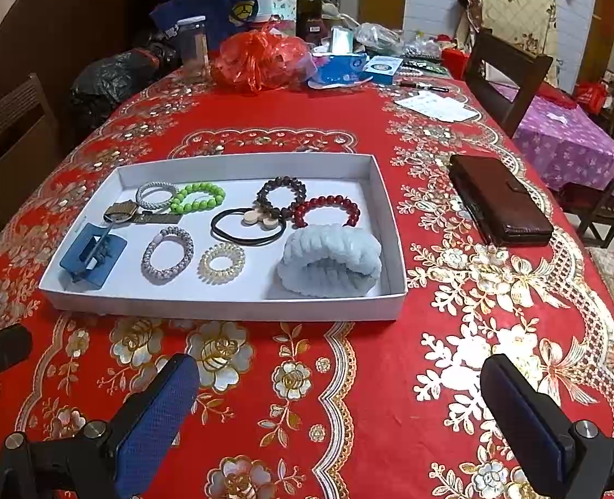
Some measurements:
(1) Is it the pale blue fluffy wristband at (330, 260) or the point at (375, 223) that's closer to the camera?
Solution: the pale blue fluffy wristband at (330, 260)
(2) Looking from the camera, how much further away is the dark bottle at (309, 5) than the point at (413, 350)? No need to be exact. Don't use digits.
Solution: five hundred thirty-three millimetres
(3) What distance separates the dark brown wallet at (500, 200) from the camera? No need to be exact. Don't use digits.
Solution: three hundred forty-two millimetres
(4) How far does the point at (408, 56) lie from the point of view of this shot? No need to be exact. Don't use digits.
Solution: eight hundred ninety millimetres
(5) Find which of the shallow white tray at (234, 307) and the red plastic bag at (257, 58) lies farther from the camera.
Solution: the red plastic bag
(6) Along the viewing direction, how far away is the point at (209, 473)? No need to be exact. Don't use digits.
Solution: one hundred seventy-five millimetres
